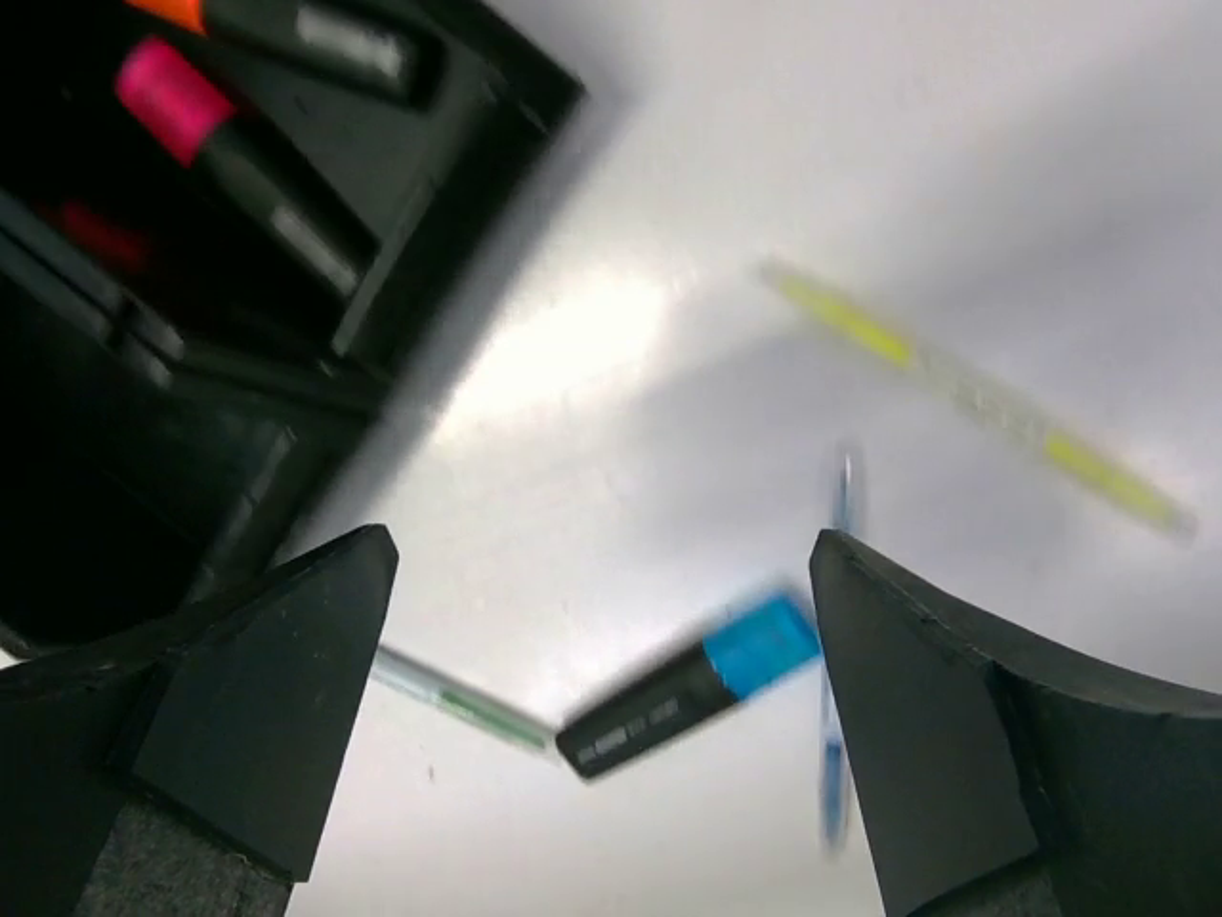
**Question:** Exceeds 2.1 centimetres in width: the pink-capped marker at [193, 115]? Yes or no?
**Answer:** yes

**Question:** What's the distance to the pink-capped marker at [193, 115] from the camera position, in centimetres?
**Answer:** It's 24.4 centimetres away.

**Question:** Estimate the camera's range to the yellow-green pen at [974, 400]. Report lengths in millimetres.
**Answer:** It's 231 millimetres away.

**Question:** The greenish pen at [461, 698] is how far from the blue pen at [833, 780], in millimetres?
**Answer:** roughly 145 millimetres

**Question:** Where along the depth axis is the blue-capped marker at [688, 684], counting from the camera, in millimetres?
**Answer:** That's 258 millimetres.

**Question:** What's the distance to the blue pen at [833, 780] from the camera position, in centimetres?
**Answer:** Maybe 27.1 centimetres.

